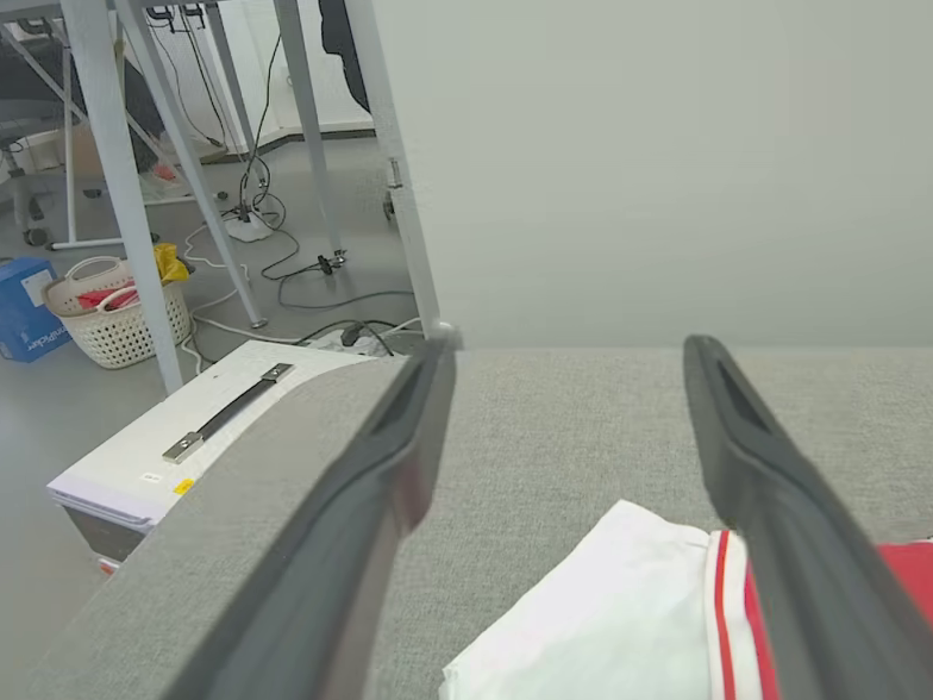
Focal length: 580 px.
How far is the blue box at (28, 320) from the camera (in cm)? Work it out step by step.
True span ≈ 21.9 cm
Edges: (1, 266), (45, 353)
Apparent span = √((45 - 1)² + (353 - 266)²) = 97 px
Depth = focal length · true span / apparent span = 580 · 21.9 / 97 = 130.9 cm
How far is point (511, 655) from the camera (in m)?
0.24
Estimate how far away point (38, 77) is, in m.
1.87
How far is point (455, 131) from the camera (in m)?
0.62
